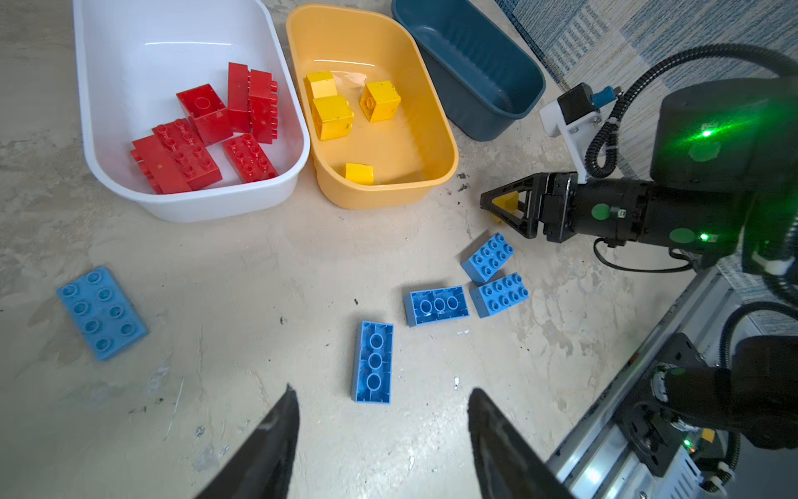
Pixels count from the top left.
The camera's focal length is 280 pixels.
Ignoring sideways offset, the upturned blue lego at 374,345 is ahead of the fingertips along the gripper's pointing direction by 13.5 cm.
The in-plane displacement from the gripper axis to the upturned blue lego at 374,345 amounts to 0.6 cm to the left and 11.5 cm down.
